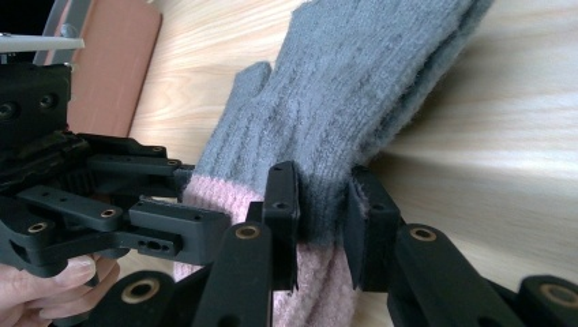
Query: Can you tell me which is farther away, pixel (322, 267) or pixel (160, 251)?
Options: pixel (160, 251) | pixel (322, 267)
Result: pixel (160, 251)
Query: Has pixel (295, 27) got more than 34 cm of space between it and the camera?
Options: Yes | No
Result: No
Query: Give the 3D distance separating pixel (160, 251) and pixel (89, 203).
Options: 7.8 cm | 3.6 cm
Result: 3.6 cm
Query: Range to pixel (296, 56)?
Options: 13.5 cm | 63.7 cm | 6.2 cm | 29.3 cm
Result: 13.5 cm
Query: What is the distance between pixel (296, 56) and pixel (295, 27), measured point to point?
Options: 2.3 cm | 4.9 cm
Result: 2.3 cm
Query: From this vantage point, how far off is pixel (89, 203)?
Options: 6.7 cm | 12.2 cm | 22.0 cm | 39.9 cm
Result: 12.2 cm
